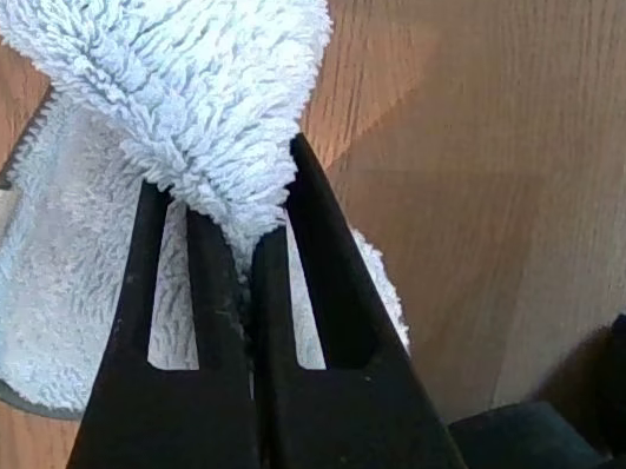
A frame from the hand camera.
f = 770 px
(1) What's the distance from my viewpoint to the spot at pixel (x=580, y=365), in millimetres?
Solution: 608 millimetres
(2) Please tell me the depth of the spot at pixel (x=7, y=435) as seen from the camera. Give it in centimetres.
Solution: 56.9 centimetres
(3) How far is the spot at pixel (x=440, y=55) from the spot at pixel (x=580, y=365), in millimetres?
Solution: 266 millimetres
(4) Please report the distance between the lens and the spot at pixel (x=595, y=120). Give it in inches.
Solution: 20.2 inches
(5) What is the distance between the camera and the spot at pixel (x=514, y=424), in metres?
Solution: 0.538 metres
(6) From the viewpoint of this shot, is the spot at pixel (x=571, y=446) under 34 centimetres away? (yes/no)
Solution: No
